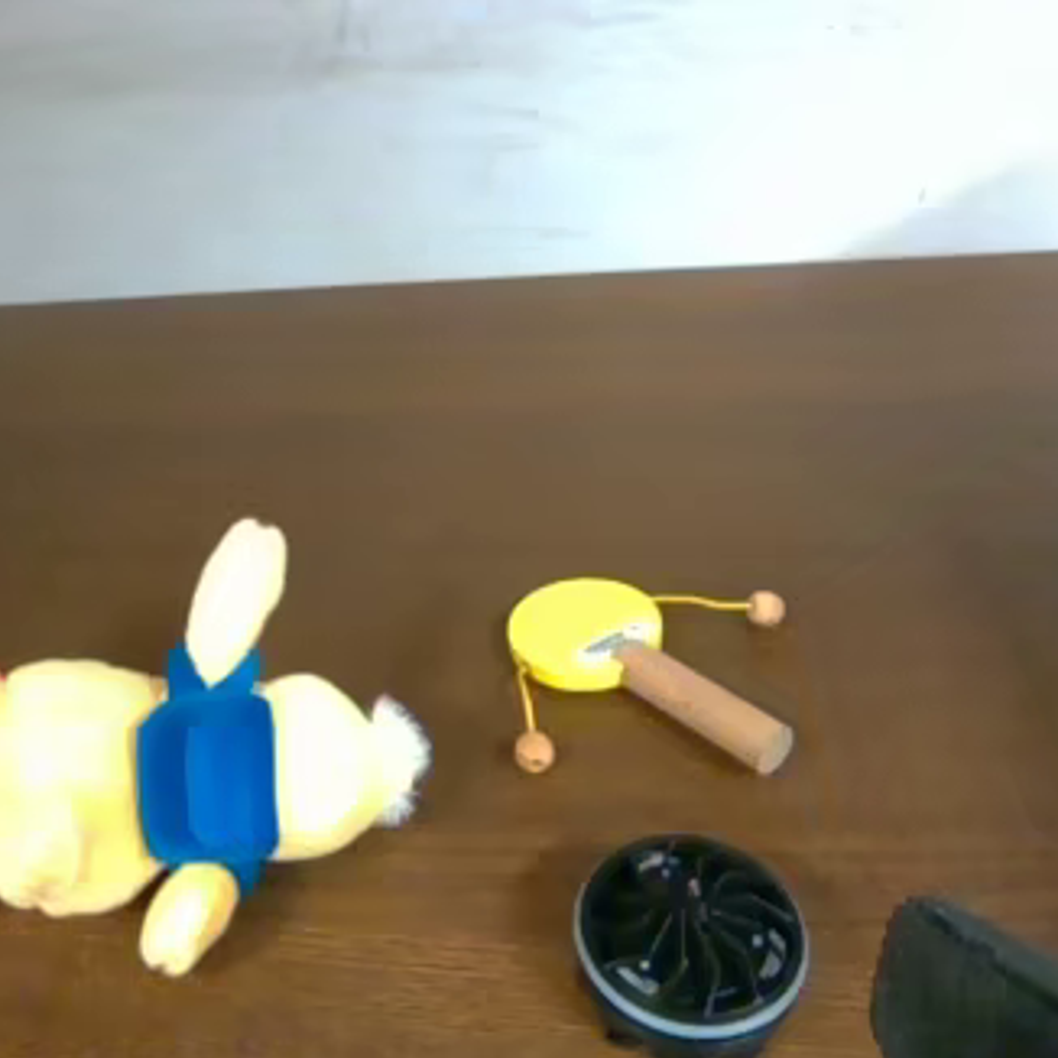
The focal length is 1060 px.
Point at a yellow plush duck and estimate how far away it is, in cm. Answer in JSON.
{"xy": [206, 774], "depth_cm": 26.2}
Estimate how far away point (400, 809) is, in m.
0.29
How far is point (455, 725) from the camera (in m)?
0.33
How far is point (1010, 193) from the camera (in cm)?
54.0
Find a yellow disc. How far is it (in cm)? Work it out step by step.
Location: (566, 627)
Opposite edges: (507, 634), (660, 634)
Size in pixels = 660 - 507 = 153 px
Physical size: about 4.9 cm
Distance = focal length * physical size / size in pixels = 1060 * 4.9 / 153 = 33.9 cm
